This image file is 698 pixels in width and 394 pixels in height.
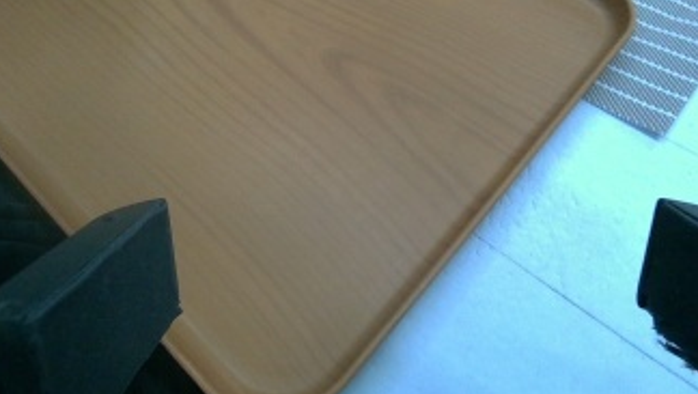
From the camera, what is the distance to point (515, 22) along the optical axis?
23.7 cm

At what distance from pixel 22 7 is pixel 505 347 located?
31.8cm

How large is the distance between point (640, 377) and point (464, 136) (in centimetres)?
11.4

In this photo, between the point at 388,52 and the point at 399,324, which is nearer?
the point at 399,324

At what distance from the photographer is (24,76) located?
9.88 inches

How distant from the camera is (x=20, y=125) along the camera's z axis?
0.772 ft

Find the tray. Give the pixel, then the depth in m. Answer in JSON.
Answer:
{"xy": [339, 91], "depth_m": 0.226}

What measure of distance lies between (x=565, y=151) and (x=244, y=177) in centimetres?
14.3

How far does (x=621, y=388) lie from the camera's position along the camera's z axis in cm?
16.0

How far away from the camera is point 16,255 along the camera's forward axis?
8.25 inches

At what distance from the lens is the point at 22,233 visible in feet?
0.713

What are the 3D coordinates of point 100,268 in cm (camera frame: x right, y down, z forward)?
(-3.5, 1.0, 6.6)

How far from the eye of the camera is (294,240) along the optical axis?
0.193 m

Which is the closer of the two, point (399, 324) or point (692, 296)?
point (692, 296)

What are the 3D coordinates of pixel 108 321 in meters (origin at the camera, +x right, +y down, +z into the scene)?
(-0.035, 0.018, 0.069)

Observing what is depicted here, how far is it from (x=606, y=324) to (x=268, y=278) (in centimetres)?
12.9

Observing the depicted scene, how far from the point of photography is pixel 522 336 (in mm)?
171

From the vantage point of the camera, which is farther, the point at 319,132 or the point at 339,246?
the point at 319,132
